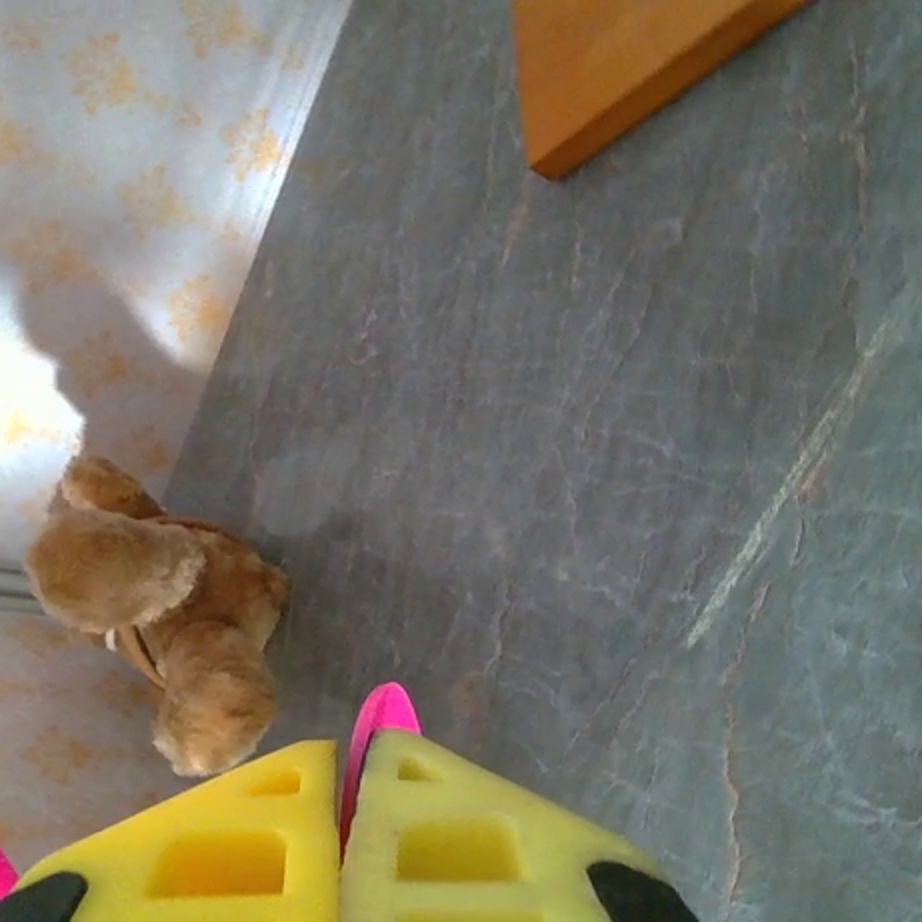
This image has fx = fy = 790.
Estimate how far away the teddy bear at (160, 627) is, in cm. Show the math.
Real size ~ 14.8 cm
Endpoints: (29, 549), (273, 695)
Size in the image = sqrt((273 - 29)**2 + (695 - 549)**2) = 284 px
Depth = focal length * real size / size in the image = 790 * 14.8 / 284 = 41.2 cm
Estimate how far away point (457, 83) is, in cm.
47.6
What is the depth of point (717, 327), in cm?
30.0
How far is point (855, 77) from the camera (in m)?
0.273
